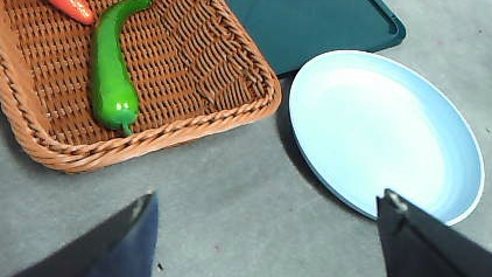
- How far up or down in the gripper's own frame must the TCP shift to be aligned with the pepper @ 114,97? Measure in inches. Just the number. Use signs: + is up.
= -2.4
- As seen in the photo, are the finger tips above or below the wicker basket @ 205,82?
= below
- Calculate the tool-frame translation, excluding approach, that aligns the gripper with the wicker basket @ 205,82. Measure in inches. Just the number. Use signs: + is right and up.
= -2.2, -2.9
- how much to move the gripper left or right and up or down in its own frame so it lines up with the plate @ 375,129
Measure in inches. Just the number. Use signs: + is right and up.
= 4.1, -5.4
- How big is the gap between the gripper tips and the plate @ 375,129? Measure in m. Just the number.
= 0.406
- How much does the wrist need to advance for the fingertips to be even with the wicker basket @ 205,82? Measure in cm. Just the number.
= 32.0
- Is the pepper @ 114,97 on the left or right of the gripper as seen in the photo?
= left
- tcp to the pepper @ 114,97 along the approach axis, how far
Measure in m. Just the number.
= 0.245
